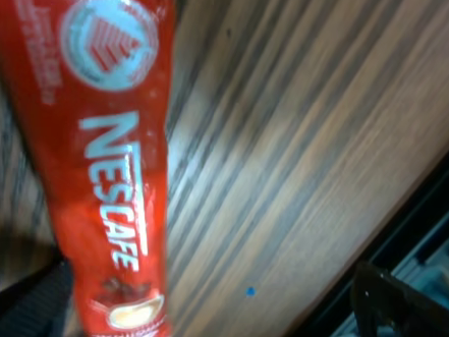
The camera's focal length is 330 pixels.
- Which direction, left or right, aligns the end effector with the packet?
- Left.
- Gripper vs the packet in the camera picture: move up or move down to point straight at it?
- Up.
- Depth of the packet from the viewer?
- 0.056 meters.
